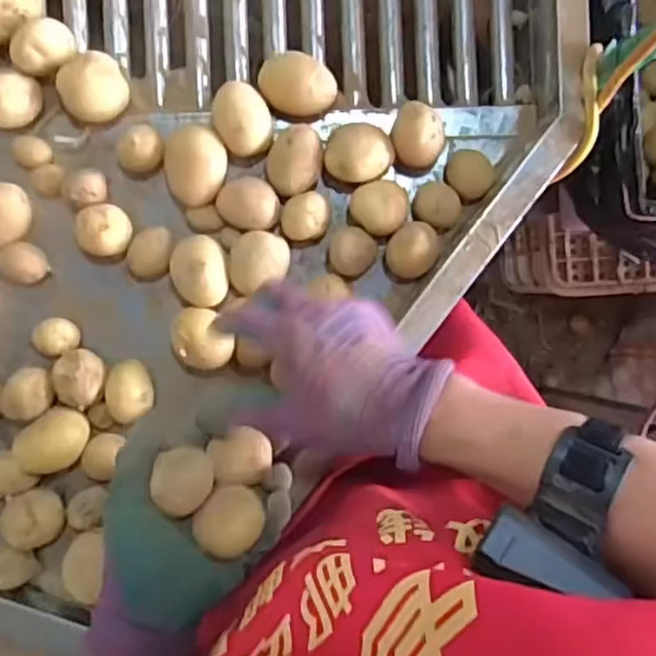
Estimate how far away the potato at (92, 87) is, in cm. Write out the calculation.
Edges: (54, 86), (129, 87)
Actual size ≈ 5.6 cm
Size in the image = √((129 - 54)² + (87 - 86)²) = 75 px
Focal length ≈ 690 px
Depth = focal length × actual size / size in the image = 690 × 5.6 / 75 = 51.5 cm
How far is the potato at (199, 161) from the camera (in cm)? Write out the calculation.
Edges: (195, 124), (195, 207)
Actual size ≈ 6.3 cm
Size in the image = 207 - 124 = 83 px
Depth = focal length × actual size / size in the image = 690 × 6.3 / 83 = 52.4 cm
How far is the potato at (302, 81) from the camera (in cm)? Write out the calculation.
Edges: (257, 85), (338, 85)
Actual size ≈ 6.2 cm
Size in the image = 338 - 257 = 81 px
Depth = focal length × actual size / size in the image = 690 × 6.2 / 81 = 52.8 cm
